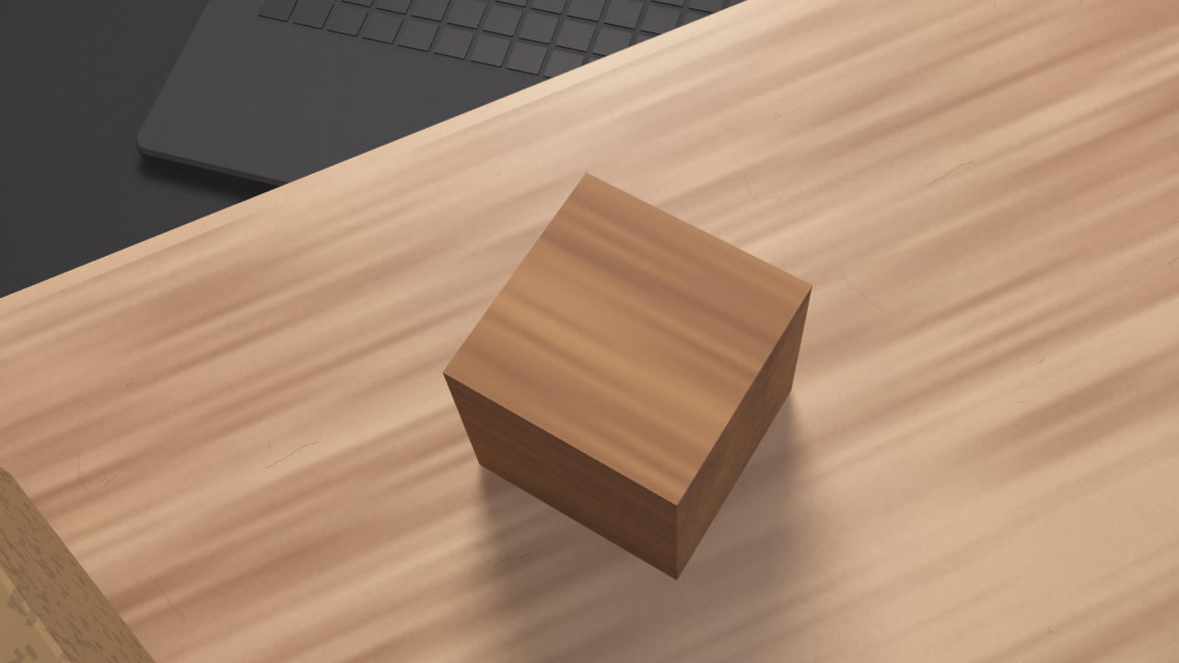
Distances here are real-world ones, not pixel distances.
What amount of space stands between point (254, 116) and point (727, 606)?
0.48 m

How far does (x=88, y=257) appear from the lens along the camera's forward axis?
0.62 meters

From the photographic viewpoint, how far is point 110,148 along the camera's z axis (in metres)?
0.65

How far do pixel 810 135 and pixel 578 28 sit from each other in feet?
1.33

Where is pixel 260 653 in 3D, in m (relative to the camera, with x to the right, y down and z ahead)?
(-0.055, 0.054, 0.217)

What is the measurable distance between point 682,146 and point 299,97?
419 mm

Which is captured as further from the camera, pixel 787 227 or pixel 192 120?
pixel 192 120

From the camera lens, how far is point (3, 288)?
0.61 metres

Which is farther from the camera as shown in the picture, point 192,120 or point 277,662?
point 192,120

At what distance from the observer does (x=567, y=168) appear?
0.837 feet

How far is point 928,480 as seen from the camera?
22.3 centimetres

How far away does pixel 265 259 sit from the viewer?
0.822 feet

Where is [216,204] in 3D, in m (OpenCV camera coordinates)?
(-0.179, -0.061, 0.628)

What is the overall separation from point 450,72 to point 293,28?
0.09 m

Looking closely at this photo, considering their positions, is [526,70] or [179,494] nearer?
[179,494]

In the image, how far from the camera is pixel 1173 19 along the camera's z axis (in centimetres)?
26.2

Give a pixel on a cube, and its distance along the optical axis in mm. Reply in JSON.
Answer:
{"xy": [630, 371], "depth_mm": 192}

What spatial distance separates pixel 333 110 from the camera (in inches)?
24.82
